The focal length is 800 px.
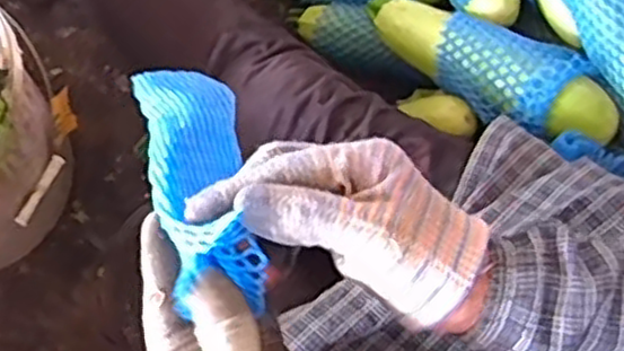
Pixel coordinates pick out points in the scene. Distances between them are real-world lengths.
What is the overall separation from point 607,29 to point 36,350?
0.609 meters

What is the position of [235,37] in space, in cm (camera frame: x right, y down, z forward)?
(-6.5, -11.7, 67.9)

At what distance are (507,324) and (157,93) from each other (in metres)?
0.223

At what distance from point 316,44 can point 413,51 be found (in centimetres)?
15.1

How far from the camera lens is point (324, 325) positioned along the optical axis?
516mm

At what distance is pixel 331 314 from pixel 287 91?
188 millimetres

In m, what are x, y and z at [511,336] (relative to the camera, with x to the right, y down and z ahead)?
(0.097, 0.078, 0.387)

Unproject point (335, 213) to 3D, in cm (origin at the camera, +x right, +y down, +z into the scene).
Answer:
(1.1, 1.8, 36.7)

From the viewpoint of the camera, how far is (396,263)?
14.49 inches

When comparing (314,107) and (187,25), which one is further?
(187,25)

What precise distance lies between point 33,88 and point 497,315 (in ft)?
1.636

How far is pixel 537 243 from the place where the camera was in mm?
393

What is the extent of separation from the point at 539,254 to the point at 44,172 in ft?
1.701

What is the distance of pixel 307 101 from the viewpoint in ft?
2.006

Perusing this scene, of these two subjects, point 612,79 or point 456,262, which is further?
point 612,79

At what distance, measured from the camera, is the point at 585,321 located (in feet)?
1.241

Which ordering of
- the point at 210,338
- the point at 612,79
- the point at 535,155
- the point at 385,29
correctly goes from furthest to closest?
the point at 385,29 → the point at 612,79 → the point at 535,155 → the point at 210,338

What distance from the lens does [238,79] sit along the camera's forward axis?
66.4cm

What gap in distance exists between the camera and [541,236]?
1.293 ft

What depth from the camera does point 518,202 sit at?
54.7 centimetres

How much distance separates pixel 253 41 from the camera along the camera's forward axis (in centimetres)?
67.0

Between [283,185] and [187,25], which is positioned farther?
[187,25]

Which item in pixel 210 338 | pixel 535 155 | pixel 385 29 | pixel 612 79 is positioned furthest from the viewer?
pixel 385 29
